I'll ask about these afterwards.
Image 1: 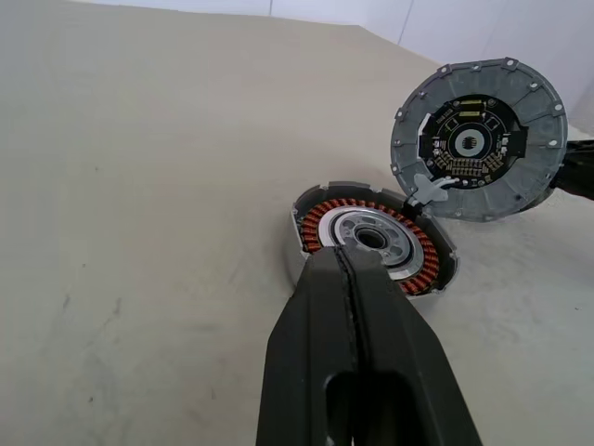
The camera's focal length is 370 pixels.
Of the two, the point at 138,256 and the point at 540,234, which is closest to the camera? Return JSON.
{"answer": "point at 138,256"}

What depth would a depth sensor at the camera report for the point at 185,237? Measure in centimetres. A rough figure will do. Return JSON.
{"answer_cm": 19}

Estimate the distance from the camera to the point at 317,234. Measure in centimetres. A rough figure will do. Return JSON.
{"answer_cm": 18}

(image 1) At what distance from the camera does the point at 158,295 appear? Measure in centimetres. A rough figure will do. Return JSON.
{"answer_cm": 16}

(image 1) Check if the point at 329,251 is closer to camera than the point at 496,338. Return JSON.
{"answer": true}

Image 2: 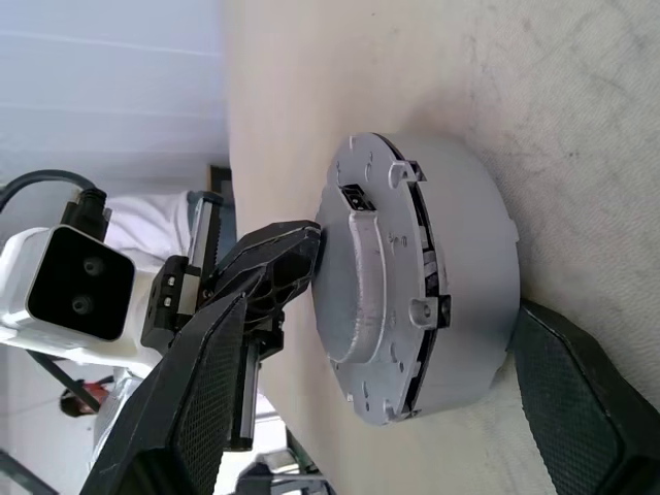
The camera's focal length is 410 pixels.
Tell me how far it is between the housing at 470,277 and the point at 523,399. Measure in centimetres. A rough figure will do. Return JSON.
{"answer_cm": 3}

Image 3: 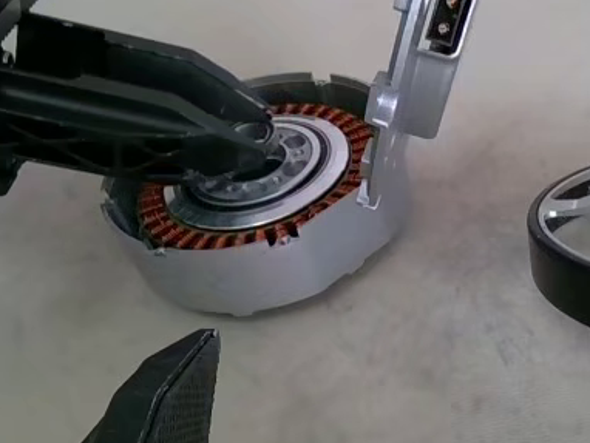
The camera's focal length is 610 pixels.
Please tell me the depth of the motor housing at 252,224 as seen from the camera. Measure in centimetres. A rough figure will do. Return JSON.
{"answer_cm": 16}

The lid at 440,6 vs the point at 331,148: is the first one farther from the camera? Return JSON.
{"answer": false}

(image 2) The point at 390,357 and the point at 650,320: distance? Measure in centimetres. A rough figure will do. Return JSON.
{"answer_cm": 5}

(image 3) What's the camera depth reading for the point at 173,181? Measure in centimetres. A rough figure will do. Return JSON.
{"answer_cm": 16}

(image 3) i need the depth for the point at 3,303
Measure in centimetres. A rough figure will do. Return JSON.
{"answer_cm": 20}

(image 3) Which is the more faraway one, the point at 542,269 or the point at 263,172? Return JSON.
{"answer": "point at 263,172"}

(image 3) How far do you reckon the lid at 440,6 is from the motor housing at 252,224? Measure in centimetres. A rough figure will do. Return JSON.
{"answer_cm": 7}

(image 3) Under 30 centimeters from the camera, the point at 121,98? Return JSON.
{"answer": true}

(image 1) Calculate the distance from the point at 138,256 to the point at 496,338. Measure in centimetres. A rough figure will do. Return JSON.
{"answer_cm": 17}

